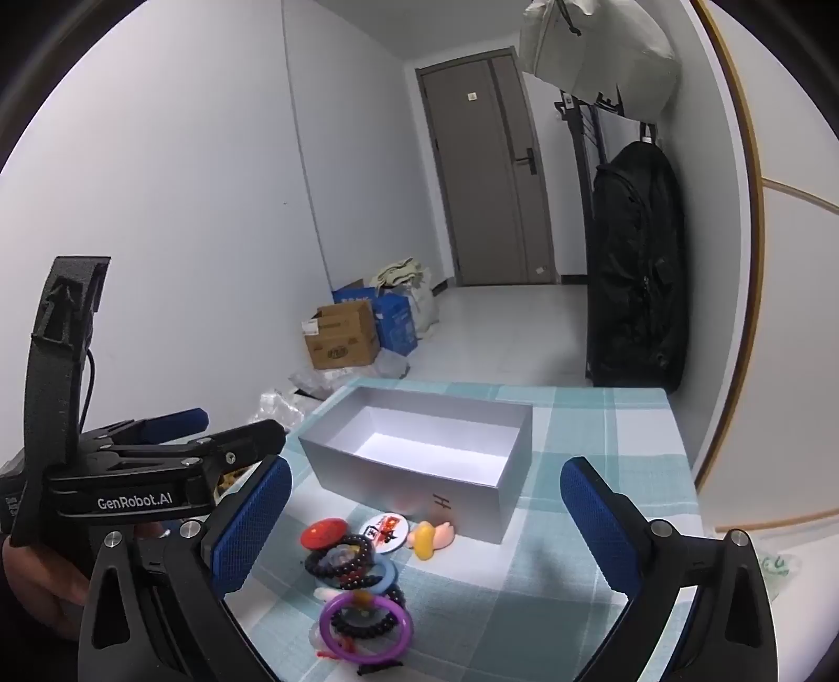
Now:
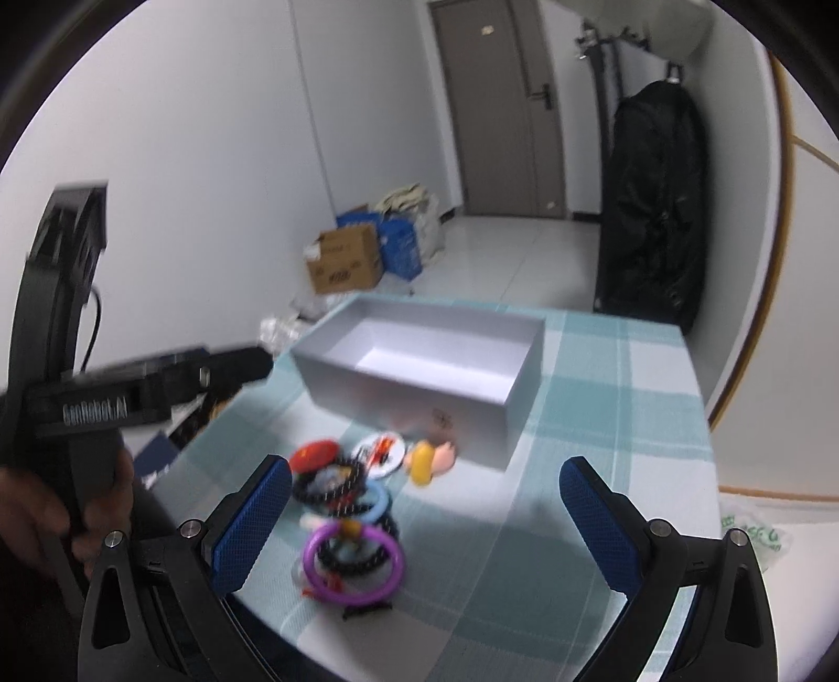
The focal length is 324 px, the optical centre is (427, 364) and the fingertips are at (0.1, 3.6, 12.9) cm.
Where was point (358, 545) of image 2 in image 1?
[368, 612]
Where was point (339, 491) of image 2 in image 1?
[349, 566]
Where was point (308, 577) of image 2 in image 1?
[324, 640]
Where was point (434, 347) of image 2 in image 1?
[431, 432]
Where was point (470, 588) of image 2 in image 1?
[473, 645]
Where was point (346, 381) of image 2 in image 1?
[351, 466]
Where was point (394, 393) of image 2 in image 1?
[395, 478]
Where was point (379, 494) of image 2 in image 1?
[386, 568]
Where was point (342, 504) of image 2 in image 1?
[352, 577]
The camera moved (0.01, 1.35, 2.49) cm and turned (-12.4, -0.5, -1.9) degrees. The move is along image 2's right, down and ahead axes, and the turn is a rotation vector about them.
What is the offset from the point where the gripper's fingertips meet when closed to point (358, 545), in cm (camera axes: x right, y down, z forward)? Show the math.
In image 1: (368, 612)
Lens distortion: too large to triangulate
Estimated depth ≈ 17.2 cm
Right of the camera ≈ -4.2 cm
Down from the camera ≈ 11.0 cm
From the fingertips = (right, down, depth) − fingertips = (-4.2, 11.0, 17.2) − (0.1, 3.6, 12.9) = (-4.3, 7.4, 4.3) cm
Between the fingers? no
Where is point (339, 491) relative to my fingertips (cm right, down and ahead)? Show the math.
In image 1: (349, 566)
Lens distortion: too large to triangulate
Estimated depth ≈ 18.2 cm
Right of the camera ≈ -5.4 cm
Down from the camera ≈ 7.8 cm
From the fingertips = (right, down, depth) − fingertips = (-5.4, 7.8, 18.2) − (0.1, 3.6, 12.9) = (-5.5, 4.2, 5.3) cm
Between the fingers? no
